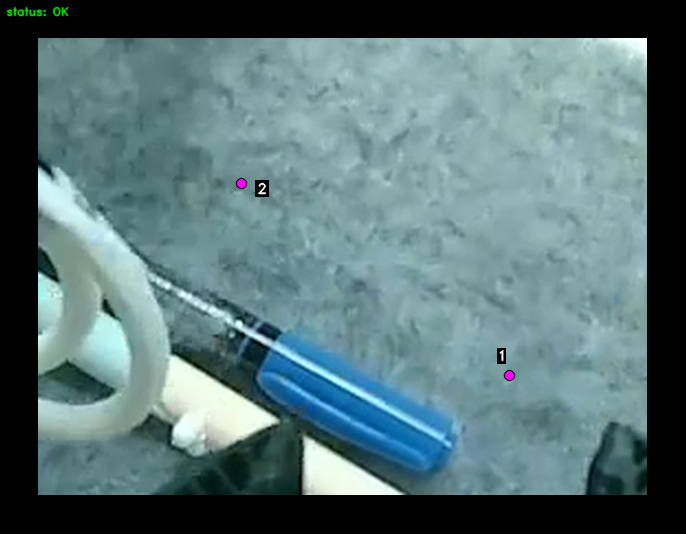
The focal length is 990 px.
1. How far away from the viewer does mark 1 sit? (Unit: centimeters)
About 20.4cm
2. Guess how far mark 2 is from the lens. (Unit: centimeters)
About 21.6cm
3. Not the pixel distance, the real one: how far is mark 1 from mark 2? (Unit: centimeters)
About 7.1cm
